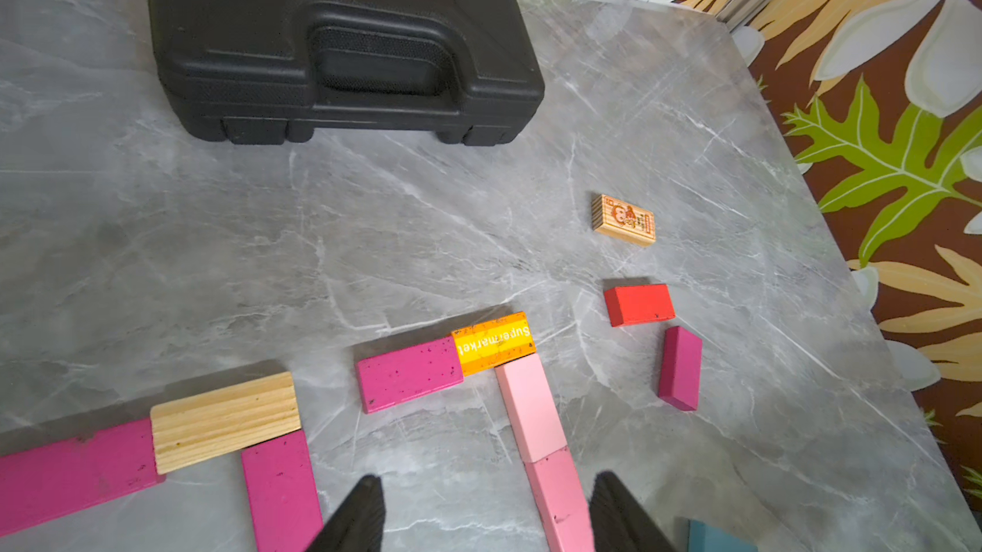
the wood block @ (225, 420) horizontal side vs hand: left
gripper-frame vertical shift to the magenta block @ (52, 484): down by 2 in
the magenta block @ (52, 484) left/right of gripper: left
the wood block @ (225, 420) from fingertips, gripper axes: left by 5 in, down by 2 in and forward by 3 in
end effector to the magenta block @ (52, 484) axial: 2 in
